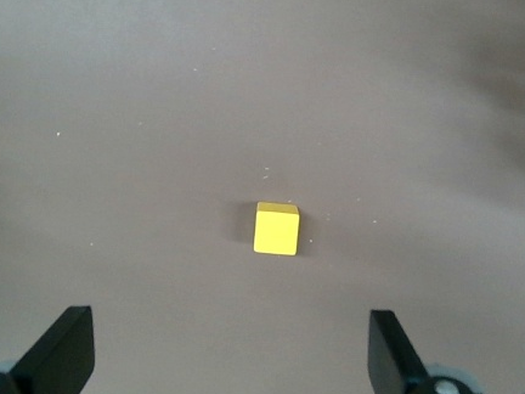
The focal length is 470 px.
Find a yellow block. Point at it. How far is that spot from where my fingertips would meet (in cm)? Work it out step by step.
Where the fingertips would meet: pixel (235, 321), depth ≈ 16.4 cm
Yellow block: pixel (276, 218), depth ≈ 54.1 cm
Ahead = object depth - fingertip depth = 54.1 - 16.4 = 37.7 cm
Right of the fingertips ≈ 2.2 cm
Down from the fingertips ≈ 1.8 cm
Distance = sqrt(ahead^2 + right^2 + down^2) = sqrt(37.7^2 + 2.2^2 + 1.8^2) = 37.8 cm
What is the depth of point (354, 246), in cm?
59.4
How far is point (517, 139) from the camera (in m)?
0.57
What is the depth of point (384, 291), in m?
0.60
